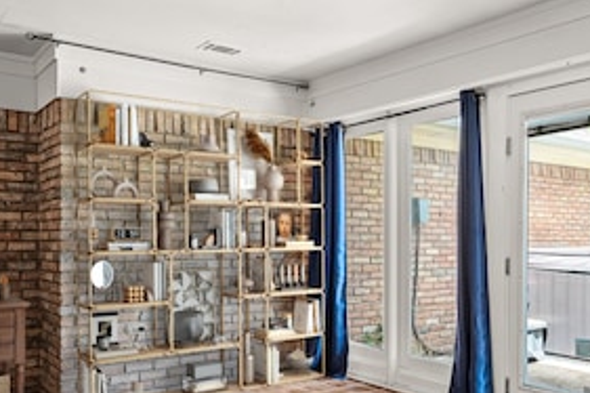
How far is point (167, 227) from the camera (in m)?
4.879
